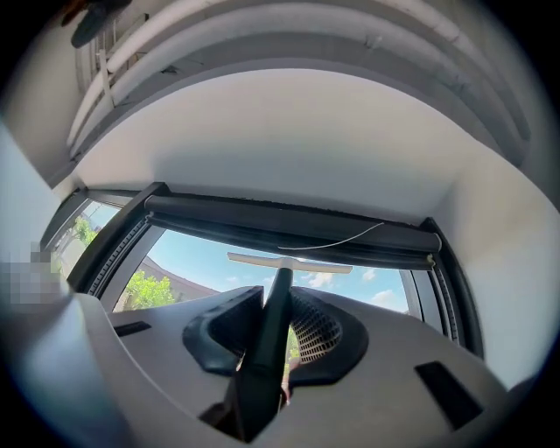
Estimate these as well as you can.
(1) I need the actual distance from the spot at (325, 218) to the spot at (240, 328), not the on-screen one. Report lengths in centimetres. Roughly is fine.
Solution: Around 24 cm
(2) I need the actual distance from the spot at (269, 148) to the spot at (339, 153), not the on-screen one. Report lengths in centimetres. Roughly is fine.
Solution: Around 15 cm
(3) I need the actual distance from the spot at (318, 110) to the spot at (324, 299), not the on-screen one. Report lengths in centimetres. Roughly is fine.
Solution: Around 28 cm
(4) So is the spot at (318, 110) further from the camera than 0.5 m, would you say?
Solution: No
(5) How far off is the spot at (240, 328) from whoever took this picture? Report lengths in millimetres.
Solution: Around 71 mm
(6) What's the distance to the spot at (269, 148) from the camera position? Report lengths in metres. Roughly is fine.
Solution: Around 0.26 m
